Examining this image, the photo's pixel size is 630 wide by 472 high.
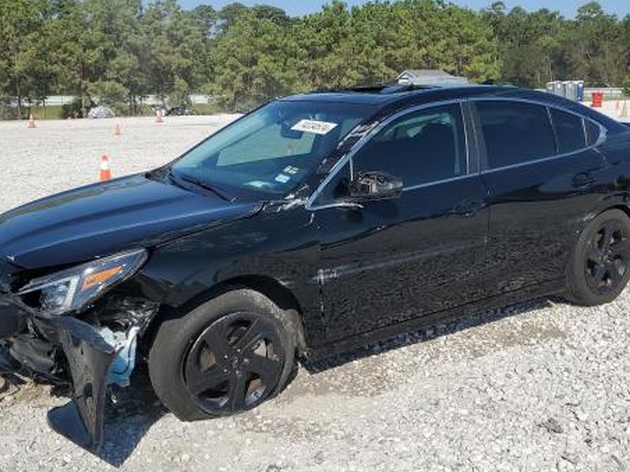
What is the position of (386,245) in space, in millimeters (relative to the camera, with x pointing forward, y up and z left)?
(4104, -59, -424)

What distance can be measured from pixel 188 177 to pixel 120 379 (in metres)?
1.61

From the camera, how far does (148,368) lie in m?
3.61

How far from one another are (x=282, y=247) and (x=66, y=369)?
1.28 metres

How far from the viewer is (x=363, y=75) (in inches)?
2201

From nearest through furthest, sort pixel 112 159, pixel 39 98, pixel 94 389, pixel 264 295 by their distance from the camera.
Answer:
pixel 94 389 < pixel 264 295 < pixel 112 159 < pixel 39 98

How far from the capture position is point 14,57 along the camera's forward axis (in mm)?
49122

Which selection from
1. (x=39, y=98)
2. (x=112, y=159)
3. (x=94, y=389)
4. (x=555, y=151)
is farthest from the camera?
(x=39, y=98)

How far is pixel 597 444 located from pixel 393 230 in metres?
1.59

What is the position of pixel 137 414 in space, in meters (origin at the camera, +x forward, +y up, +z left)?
(3.86, -1.01, 1.00)

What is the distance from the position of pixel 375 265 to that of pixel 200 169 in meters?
1.46

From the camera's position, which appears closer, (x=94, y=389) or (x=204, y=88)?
(x=94, y=389)

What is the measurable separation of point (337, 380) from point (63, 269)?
1798mm

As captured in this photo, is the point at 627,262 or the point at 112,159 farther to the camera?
the point at 112,159

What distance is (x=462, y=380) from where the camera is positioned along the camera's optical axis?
428 cm

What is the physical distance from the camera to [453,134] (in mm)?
4553

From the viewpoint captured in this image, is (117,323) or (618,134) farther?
(618,134)

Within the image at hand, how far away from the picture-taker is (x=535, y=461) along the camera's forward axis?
3.42 m

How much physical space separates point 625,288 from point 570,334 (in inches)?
48.8

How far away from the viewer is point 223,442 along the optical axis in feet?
11.8

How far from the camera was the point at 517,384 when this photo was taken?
4.22m

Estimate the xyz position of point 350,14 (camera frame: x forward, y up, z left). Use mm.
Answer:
(56155, 17693, -2830)

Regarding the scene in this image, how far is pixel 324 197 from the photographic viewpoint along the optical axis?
156 inches
